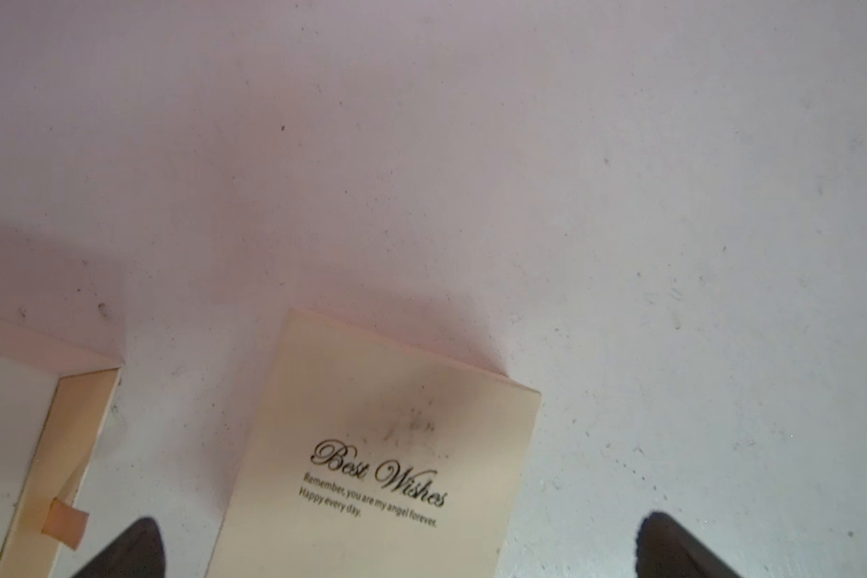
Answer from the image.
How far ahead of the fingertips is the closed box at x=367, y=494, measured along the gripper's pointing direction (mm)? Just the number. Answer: 32
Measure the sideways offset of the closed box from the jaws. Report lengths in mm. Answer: left by 8
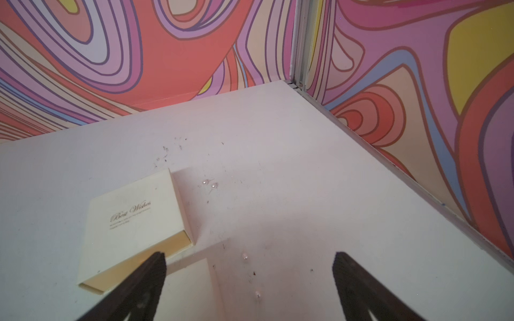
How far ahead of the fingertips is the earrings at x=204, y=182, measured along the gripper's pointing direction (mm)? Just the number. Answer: 153
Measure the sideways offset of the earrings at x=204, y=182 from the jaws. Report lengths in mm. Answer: left by 65
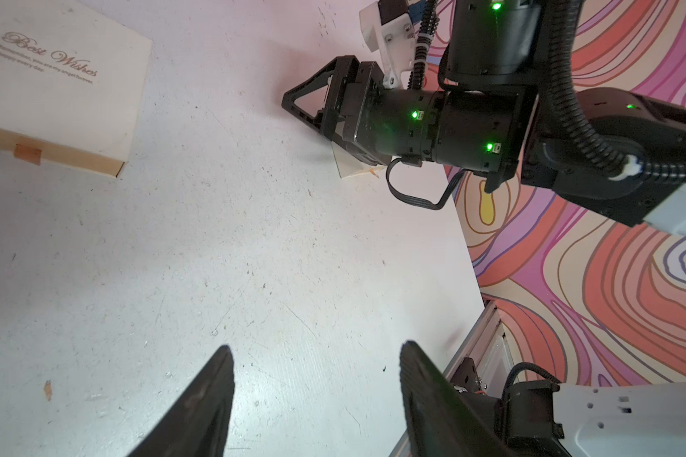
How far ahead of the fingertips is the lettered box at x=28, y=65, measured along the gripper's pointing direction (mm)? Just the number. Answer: 106
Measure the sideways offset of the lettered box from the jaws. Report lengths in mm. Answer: left by 156
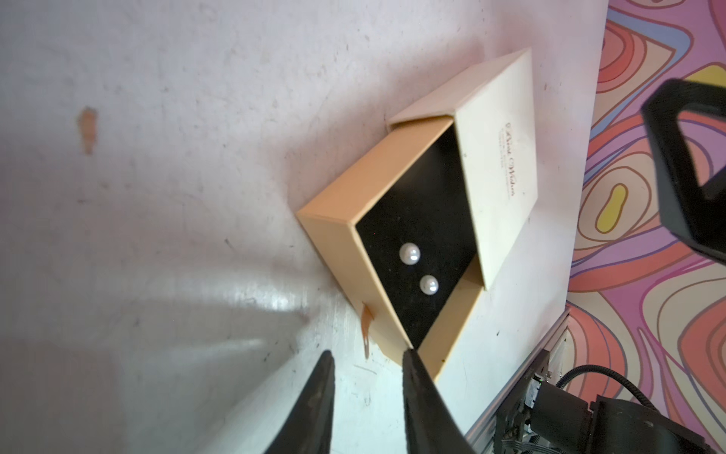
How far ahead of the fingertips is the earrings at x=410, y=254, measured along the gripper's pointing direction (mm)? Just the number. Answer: 22
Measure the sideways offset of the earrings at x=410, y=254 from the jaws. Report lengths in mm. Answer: right by 18
